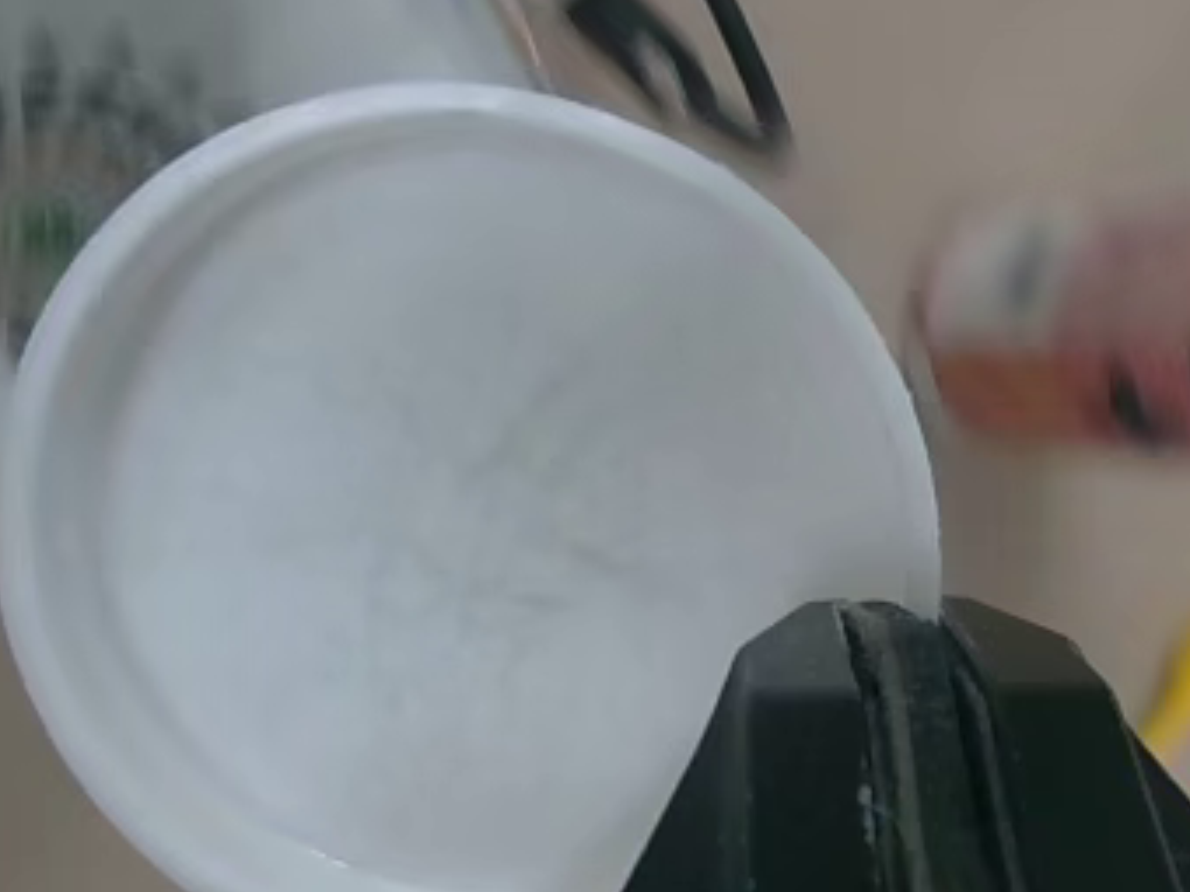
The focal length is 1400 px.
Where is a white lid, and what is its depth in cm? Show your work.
Location: (442, 418)
Endpoints: (124, 831), (740, 186)
Size in pixels = sqrt((740 - 124)^2 + (831 - 186)^2) = 892 px
Actual size ≈ 6.6 cm
Distance from the camera = focal length * actual size / size in pixels = 1400 * 6.6 / 892 = 10.4 cm
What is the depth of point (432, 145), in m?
0.098
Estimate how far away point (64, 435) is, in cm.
9.9
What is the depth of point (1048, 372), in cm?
34.6
